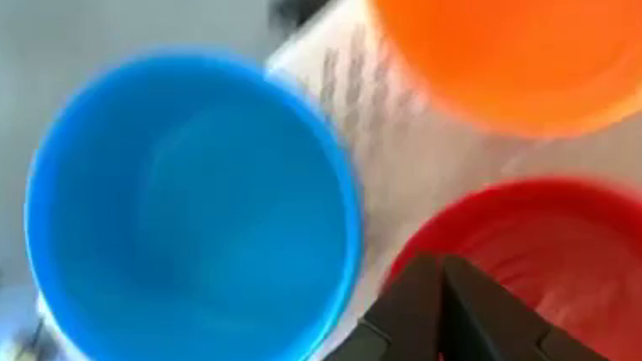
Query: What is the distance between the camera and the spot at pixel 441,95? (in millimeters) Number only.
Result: 181
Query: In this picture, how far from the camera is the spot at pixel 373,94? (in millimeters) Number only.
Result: 233
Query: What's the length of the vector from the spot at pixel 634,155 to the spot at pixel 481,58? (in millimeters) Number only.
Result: 199
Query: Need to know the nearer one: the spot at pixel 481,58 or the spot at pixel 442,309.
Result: spot at pixel 442,309
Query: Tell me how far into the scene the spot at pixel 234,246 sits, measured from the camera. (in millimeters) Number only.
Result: 243
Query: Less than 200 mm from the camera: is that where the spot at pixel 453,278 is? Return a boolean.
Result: True
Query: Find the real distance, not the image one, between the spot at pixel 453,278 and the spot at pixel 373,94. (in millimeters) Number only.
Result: 154
